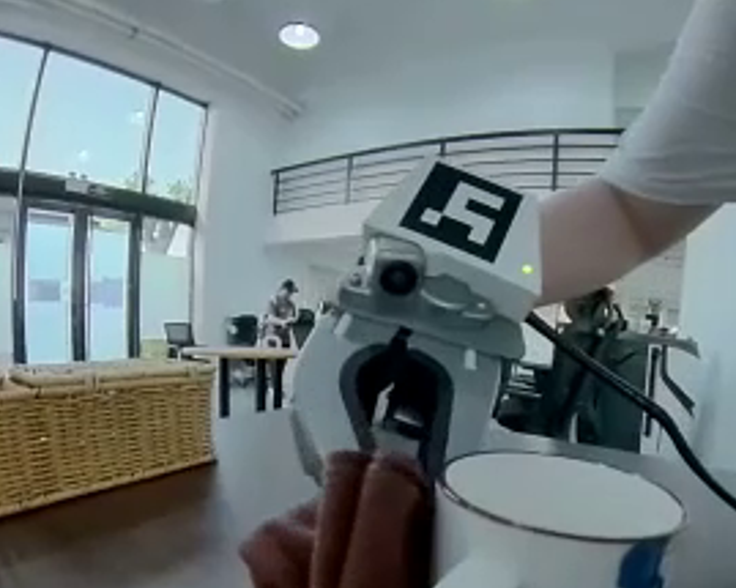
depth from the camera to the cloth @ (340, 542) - 0.10 m.
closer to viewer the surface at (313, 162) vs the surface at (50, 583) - The surface at (50, 583).
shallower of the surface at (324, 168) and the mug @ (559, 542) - The mug @ (559, 542).
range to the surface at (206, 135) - 5.80 m.
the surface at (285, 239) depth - 6.27 m.
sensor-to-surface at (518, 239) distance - 0.22 m.
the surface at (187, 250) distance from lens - 5.78 m.
